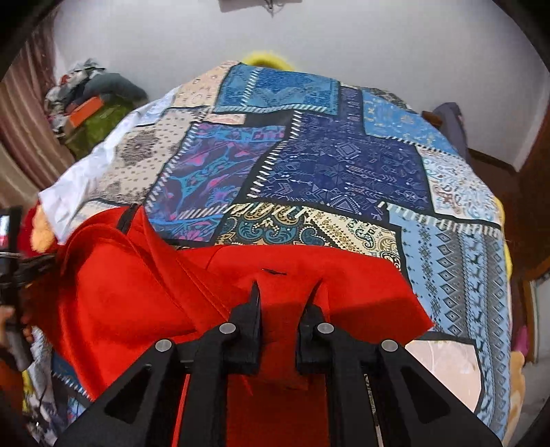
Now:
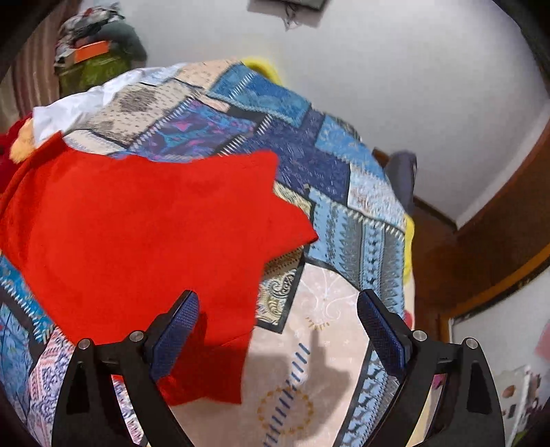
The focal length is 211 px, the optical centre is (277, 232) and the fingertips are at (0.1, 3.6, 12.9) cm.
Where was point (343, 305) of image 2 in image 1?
[456, 377]
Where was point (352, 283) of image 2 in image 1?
[461, 338]
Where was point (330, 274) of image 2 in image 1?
[439, 345]
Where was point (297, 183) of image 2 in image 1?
[369, 204]
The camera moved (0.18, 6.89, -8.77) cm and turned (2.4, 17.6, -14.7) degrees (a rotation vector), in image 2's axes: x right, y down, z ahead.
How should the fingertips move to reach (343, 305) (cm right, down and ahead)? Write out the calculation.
Match in image 1: (456, 377)
Lens distortion: too large to triangulate
Estimated depth: about 20.5 cm
Right of the camera: about 6.9 cm
Down from the camera: about 7.8 cm
From the fingertips = (right, down, depth) - fingertips = (6.9, 7.8, 20.5) - (0.1, 3.6, 12.9) = (6.8, 4.2, 7.6) cm
If I closed now, would that point be between the fingertips? no
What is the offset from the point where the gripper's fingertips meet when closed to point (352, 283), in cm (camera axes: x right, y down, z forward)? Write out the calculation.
Match in image 1: (461, 338)
Lens distortion: too large to triangulate
Estimated depth: about 23.3 cm
Right of the camera: about 8.9 cm
Down from the camera: about 6.1 cm
From the fingertips = (right, down, depth) - fingertips = (8.9, 6.1, 23.3) - (0.1, 3.6, 12.9) = (8.8, 2.5, 10.4) cm
If I closed now, would that point be between the fingertips? no
